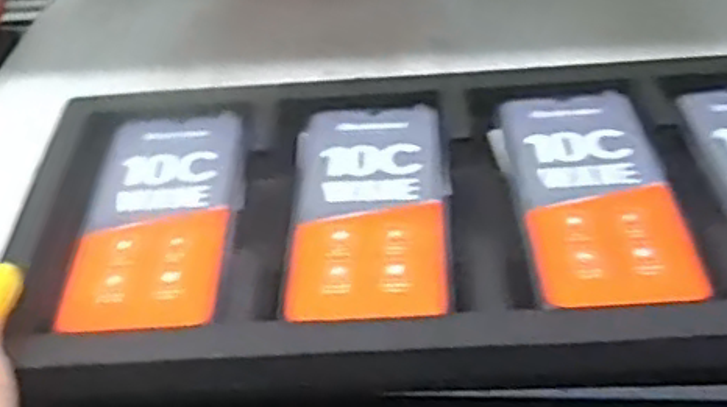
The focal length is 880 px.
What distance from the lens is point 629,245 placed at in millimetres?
434

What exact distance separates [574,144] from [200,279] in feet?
0.727

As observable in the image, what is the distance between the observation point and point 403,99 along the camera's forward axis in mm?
538

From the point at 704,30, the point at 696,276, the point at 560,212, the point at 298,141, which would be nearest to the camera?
the point at 696,276

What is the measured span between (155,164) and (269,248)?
0.103 metres

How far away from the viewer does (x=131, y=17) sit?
78.0 cm

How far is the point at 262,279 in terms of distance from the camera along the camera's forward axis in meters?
0.432

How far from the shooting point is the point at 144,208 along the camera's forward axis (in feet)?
1.573

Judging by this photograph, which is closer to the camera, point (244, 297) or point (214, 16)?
point (244, 297)

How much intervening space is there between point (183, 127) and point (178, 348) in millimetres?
179

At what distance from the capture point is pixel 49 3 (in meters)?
0.792

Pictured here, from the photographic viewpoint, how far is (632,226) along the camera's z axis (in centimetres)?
44.4

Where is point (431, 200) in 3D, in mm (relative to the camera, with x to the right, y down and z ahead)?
(36, -2, 469)

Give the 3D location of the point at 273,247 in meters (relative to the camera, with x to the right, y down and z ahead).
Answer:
(-0.046, 0.022, 0.451)

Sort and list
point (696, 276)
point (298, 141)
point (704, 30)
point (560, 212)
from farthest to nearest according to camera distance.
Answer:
point (704, 30) → point (298, 141) → point (560, 212) → point (696, 276)

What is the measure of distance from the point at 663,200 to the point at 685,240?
1.27 inches

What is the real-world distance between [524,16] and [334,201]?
397mm

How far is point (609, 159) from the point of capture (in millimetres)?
487

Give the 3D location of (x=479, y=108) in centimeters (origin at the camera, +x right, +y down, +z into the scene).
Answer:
(7.0, -5.7, 53.1)

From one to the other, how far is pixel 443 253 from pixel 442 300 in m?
0.031

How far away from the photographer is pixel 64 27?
760mm

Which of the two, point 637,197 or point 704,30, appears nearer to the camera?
point 637,197

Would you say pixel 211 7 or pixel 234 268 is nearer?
pixel 234 268
